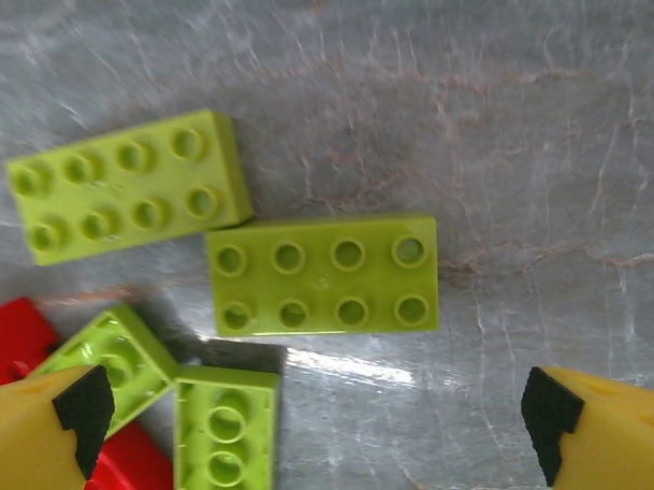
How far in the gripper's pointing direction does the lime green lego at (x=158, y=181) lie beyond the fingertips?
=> About 42mm, forward only.
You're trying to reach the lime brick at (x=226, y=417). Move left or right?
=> Left, as far as I can tell.
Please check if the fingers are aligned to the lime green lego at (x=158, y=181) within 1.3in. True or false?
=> False
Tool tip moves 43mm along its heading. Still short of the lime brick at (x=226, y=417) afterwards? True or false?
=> False
